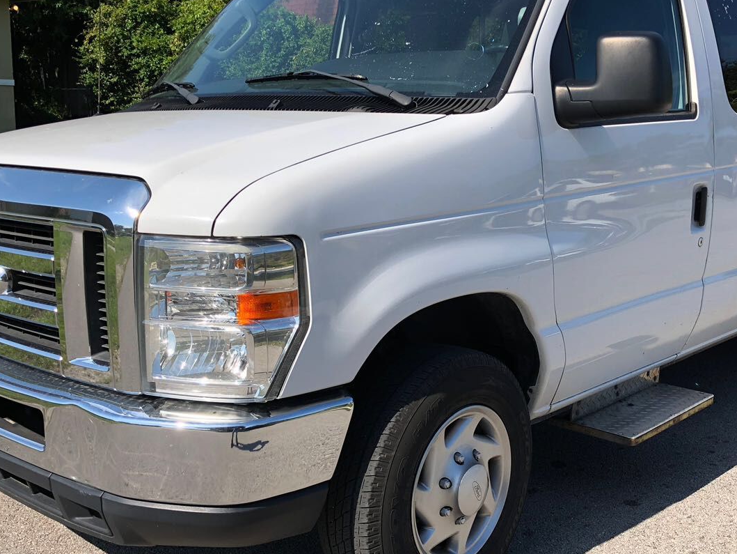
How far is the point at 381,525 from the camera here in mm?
2750

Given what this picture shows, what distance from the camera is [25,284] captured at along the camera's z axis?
281cm

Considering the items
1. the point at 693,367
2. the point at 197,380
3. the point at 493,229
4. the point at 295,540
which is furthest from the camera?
the point at 693,367

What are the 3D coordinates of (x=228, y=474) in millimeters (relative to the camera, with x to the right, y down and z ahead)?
(-356, 503, 2449)

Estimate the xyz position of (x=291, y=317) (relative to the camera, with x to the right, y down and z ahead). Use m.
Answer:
(-0.20, 0.10, 2.47)

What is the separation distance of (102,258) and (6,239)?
1.55ft

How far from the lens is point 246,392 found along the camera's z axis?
2.46 meters

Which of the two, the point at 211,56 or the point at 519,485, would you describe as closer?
the point at 519,485

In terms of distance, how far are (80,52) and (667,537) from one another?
1814 cm

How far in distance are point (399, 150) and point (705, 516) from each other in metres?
2.07

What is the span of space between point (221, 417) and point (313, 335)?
312 millimetres

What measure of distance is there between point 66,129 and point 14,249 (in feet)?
2.21

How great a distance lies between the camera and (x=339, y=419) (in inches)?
102

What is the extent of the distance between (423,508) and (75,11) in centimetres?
2044

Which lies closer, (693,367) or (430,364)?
(430,364)

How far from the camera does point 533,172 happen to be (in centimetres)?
310

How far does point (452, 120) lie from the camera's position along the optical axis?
2943mm

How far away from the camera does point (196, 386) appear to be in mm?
2475

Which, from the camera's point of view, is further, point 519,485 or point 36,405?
point 519,485

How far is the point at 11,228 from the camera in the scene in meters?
2.83

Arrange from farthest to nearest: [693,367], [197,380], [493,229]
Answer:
[693,367], [493,229], [197,380]

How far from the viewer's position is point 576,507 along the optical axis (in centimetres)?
384

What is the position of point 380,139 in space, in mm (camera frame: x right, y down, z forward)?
(35, -393, 2760)
